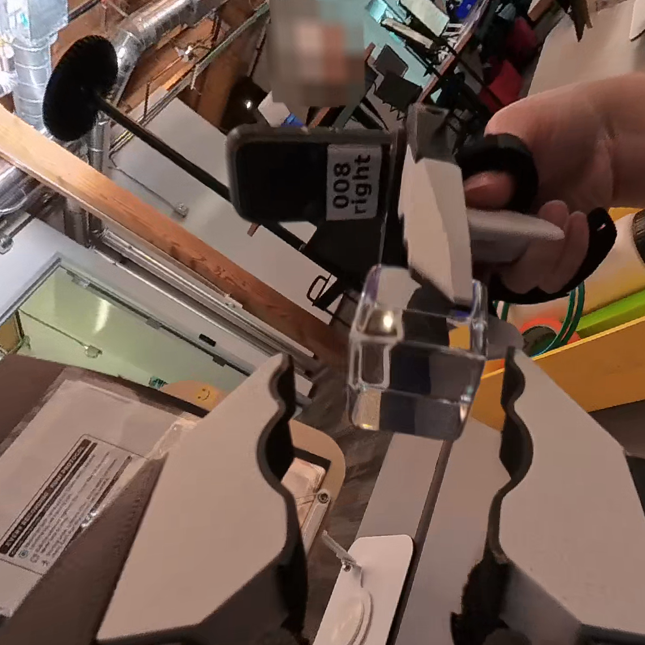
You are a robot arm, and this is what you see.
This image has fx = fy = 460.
1. From the camera, how far is point 569,388?
A: 19.6 cm B: 10.6 cm C: 36.1 cm D: 5.7 cm
C
2. I'd like to know which is nearer the camera: point 471,571 or point 358,337.
A: point 358,337 B: point 471,571
A
3. Can you tell me which is farther away, point 362,137 or point 487,213?
A: point 487,213 B: point 362,137
B
4. Which lies at a shorter distance from the camera: point 218,461 or point 451,643?
A: point 218,461 B: point 451,643
A
5. If you stretched a string from point 451,643 straight to point 569,388, how long would it be?
A: 46.7 cm B: 25.7 cm C: 14.2 cm
B
